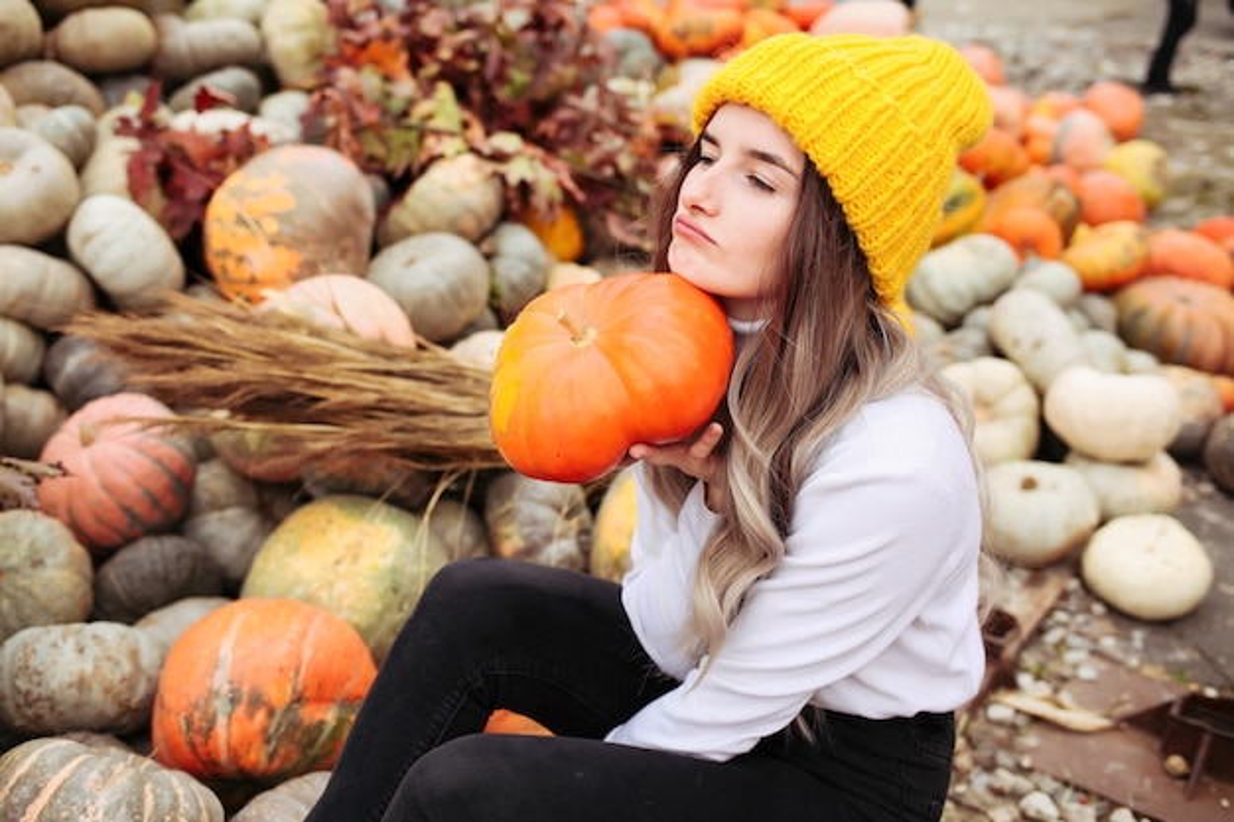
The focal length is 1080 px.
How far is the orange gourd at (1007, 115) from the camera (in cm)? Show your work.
Edges: (1014, 88), (1014, 136)
Actual size ≈ 29.0 cm
Apparent size = 136 − 88 = 48 px
Distance from the camera = focal length × actual size ÷ apparent size = 1080 × 29.0 ÷ 48 = 652.5 cm
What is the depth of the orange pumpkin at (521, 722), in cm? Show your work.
Edges: (483, 729), (552, 733)
Actual size ≈ 16.0 cm
Apparent size = √((552 − 483)² + (733 − 729)²) = 69 px
Distance from the camera = focal length × actual size ÷ apparent size = 1080 × 16.0 ÷ 69 = 250.4 cm
